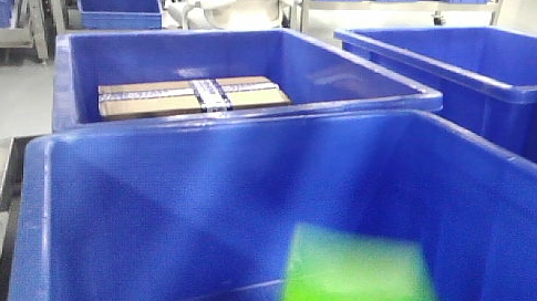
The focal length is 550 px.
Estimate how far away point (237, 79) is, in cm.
86.6
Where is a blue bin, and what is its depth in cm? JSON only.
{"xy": [322, 78], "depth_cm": 76.2}
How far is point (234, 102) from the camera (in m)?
0.765
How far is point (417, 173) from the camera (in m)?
0.509
